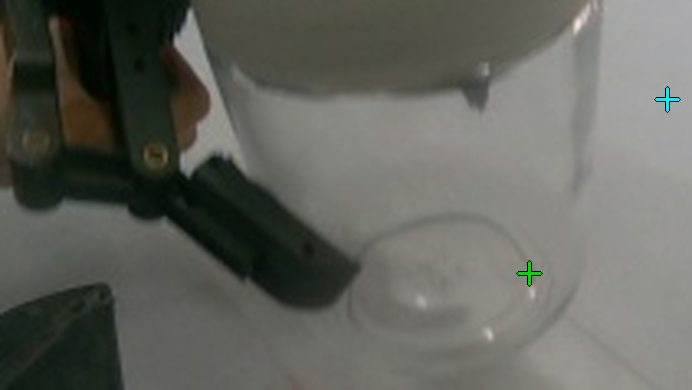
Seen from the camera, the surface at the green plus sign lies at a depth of 28.0 centimeters.
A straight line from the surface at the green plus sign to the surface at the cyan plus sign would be 13.4 centimeters long.
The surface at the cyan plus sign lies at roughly 34.6 centimeters from the camera.
